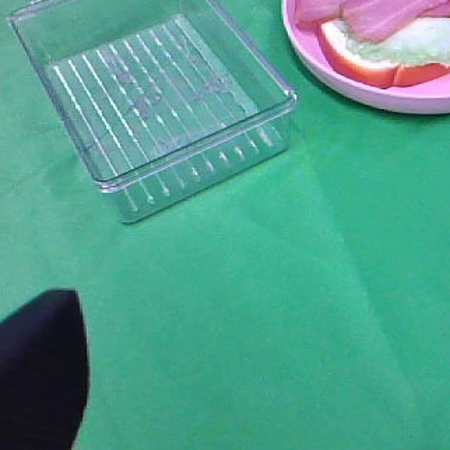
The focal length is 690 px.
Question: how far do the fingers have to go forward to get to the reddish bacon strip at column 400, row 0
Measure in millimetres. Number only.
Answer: 420

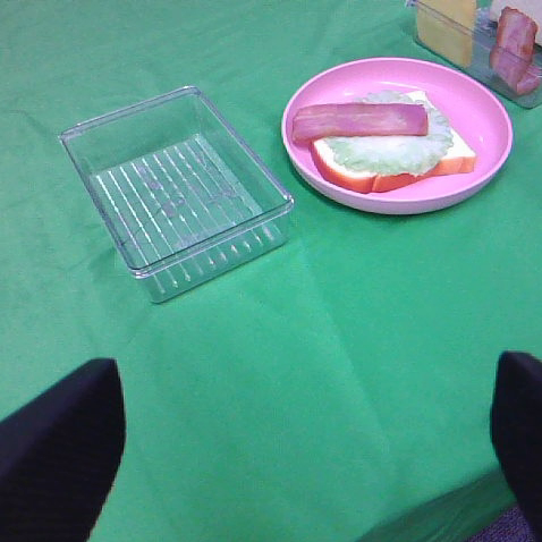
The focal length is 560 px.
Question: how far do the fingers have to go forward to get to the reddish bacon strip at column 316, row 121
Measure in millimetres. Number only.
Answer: 435

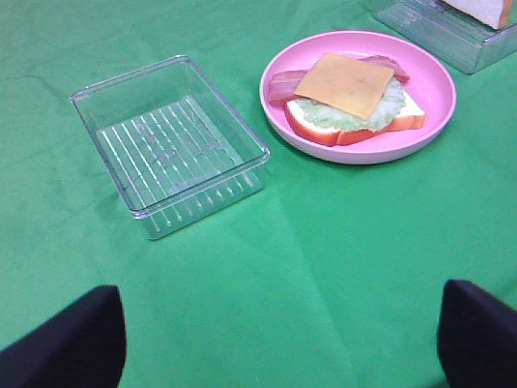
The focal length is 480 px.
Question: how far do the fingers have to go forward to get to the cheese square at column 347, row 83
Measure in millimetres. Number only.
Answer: 423

